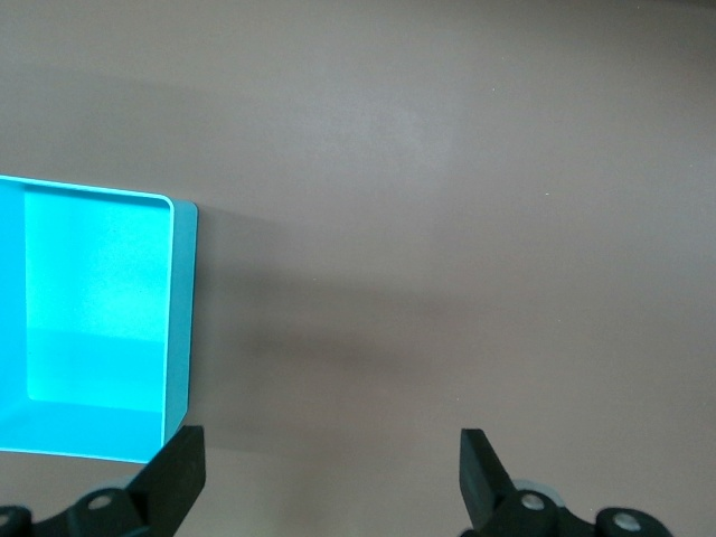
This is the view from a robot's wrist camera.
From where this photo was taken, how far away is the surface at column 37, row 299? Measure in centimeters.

The surface at column 37, row 299 sits about 58.2 centimeters away.

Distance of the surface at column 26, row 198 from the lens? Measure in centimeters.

The depth is 56.0 centimeters.

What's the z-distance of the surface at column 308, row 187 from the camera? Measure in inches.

22.4 inches, roughly.

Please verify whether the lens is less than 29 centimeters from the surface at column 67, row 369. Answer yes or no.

No.

